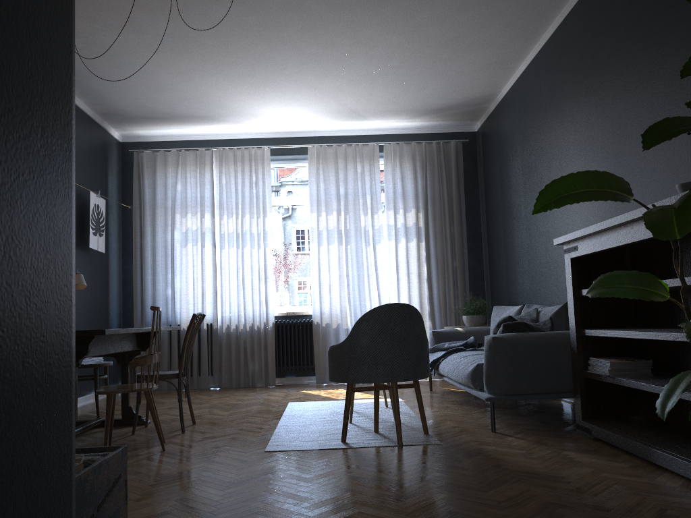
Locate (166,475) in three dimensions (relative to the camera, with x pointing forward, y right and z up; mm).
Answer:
(2919, -874, -1012)

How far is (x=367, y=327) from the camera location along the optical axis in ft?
11.3

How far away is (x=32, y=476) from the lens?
125cm

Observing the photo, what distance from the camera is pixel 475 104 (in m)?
6.52

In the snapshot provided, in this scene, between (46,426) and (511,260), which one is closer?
(46,426)

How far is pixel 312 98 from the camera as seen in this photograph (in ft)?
20.1

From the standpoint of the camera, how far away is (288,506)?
2365 millimetres

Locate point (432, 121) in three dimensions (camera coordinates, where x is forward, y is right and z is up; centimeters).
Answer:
(700, 102, 173)

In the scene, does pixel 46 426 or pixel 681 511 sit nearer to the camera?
pixel 46 426

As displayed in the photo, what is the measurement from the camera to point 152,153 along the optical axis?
22.9 ft

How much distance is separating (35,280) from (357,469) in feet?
6.55

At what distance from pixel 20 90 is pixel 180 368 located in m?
3.11

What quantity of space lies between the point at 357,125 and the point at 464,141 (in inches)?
50.5

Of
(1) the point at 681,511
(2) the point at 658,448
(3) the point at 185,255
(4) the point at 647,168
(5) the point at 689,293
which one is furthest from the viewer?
(3) the point at 185,255

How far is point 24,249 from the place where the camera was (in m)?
1.26

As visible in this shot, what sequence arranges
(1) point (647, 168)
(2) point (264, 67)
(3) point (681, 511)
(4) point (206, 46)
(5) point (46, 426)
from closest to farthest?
(5) point (46, 426), (3) point (681, 511), (1) point (647, 168), (4) point (206, 46), (2) point (264, 67)

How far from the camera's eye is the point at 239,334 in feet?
22.3

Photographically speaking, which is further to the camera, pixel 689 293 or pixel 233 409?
pixel 233 409

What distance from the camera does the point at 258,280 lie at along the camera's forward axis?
6872 millimetres

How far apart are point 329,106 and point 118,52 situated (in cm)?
224

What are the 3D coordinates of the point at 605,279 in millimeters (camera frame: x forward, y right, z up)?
(1624, 706, -30)

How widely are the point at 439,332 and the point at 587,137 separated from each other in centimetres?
230

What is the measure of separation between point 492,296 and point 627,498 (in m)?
4.64
